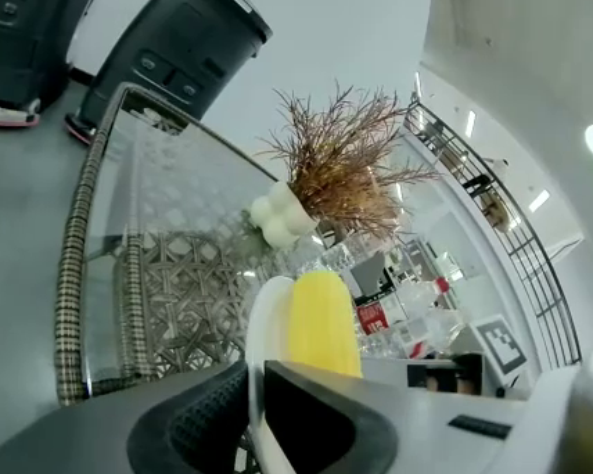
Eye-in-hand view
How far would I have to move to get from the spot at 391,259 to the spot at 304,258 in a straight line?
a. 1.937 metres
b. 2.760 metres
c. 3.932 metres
a. 1.937 metres
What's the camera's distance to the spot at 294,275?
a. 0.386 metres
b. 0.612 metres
a. 0.386 metres
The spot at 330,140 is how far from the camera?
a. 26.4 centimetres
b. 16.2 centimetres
a. 26.4 centimetres
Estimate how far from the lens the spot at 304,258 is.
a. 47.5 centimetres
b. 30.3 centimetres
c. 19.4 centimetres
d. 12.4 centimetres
a. 47.5 centimetres
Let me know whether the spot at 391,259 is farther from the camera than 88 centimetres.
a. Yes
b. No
a. Yes
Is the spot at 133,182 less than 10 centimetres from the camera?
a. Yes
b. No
b. No
